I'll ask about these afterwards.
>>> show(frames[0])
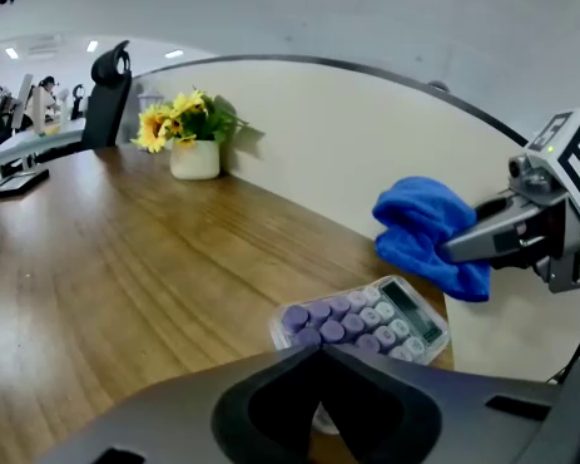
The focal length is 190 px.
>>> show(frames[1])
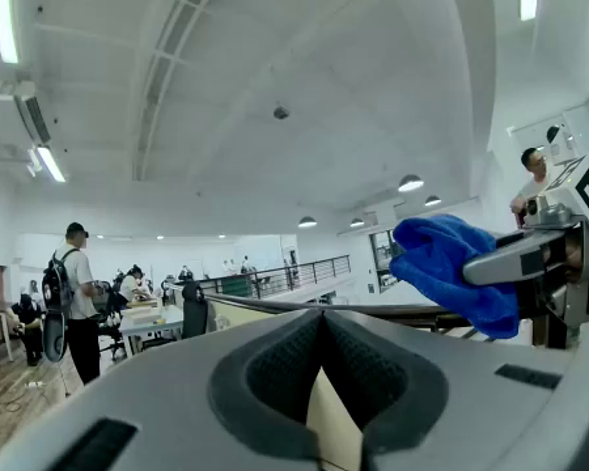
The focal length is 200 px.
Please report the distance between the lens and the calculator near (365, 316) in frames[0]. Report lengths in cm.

About 14.0cm.

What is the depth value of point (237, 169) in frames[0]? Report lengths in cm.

About 44.6cm.

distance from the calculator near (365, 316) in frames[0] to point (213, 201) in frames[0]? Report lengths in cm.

About 29.0cm.

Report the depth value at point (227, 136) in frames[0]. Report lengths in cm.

About 43.0cm.

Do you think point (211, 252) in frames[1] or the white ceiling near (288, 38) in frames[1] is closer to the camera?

The white ceiling near (288, 38) in frames[1].

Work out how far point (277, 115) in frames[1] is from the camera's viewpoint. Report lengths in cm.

About 211.9cm.

